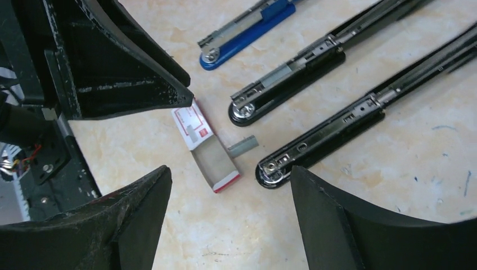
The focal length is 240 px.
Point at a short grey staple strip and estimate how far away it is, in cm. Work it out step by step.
Position in the image: (243, 146)
Opposite edges: (229, 154), (256, 139)
Size in pixels = √((256 - 229)² + (154 - 139)²) = 31 px
Physical size ≈ 3.9 cm
Distance = focal length × physical size / size in pixels = 240 × 3.9 / 31 = 30.2 cm
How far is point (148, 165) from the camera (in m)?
0.340
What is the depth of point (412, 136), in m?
0.244
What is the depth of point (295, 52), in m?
0.316
